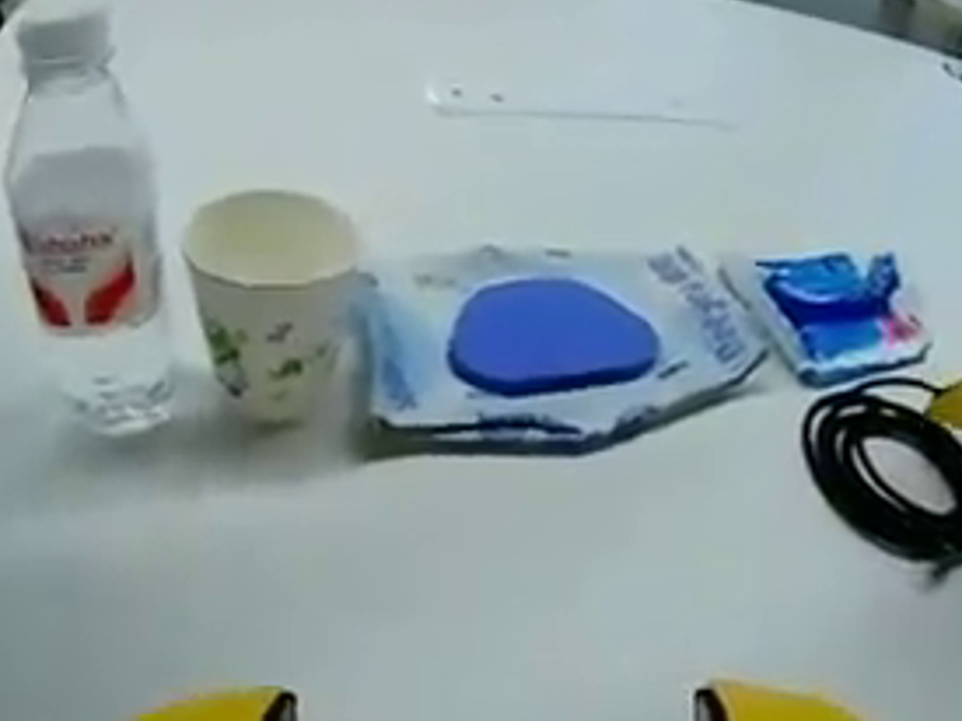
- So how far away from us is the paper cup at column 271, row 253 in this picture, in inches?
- approx. 10.9 in
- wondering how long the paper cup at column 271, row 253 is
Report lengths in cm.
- approx. 9.5 cm
